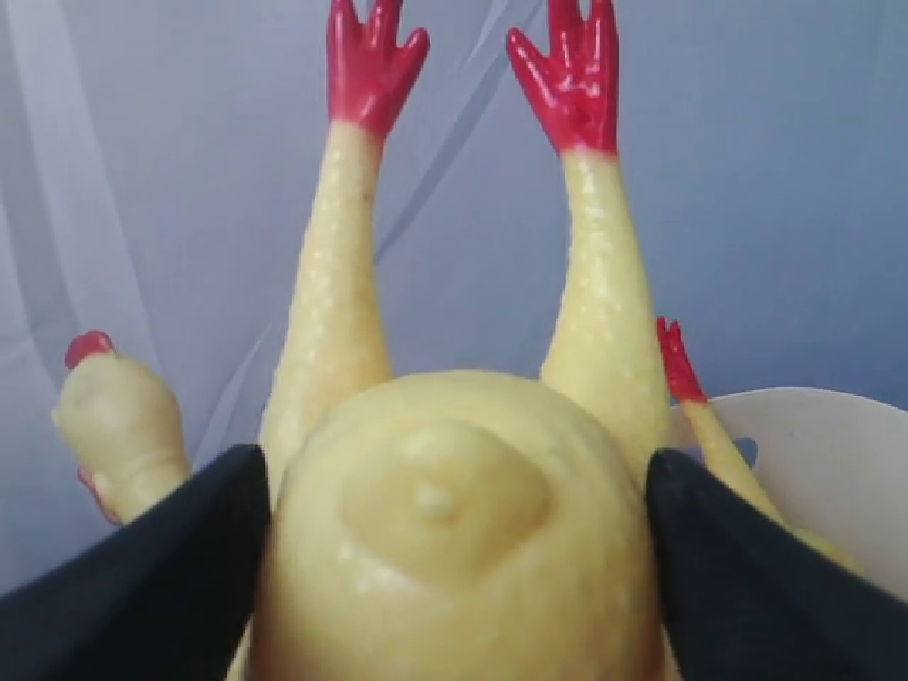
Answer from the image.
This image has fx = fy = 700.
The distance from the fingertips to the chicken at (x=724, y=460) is 10 inches.
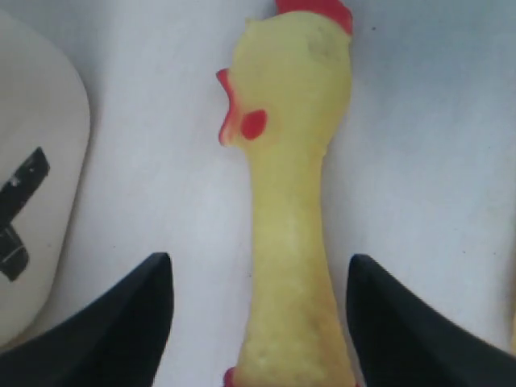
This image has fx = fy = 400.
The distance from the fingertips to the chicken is 3 inches.
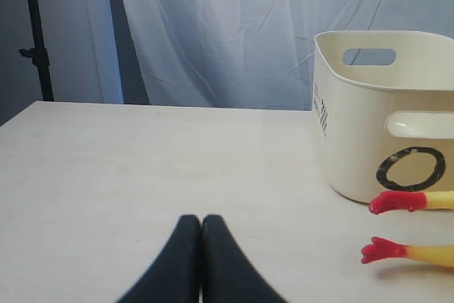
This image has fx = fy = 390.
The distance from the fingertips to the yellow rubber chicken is 10 inches.
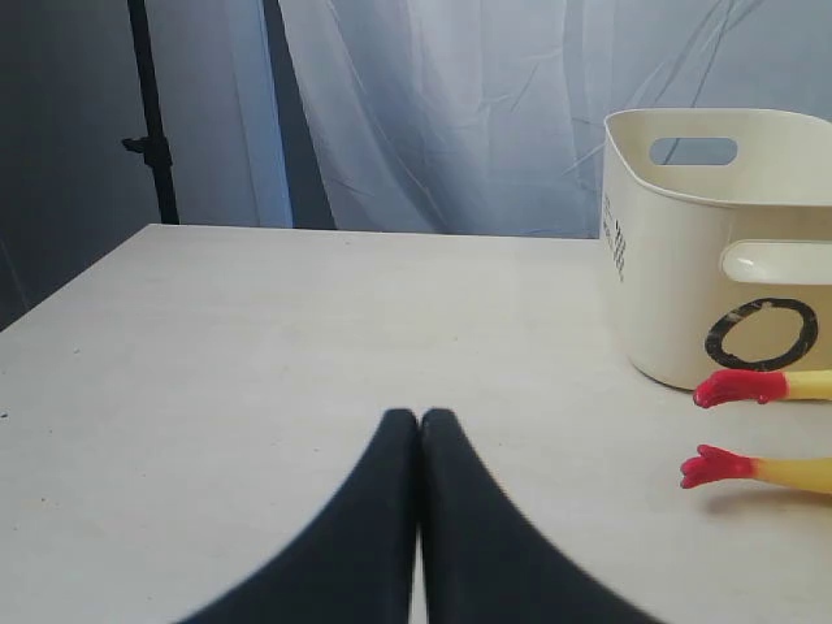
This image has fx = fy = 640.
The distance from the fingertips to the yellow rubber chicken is 10 inches.
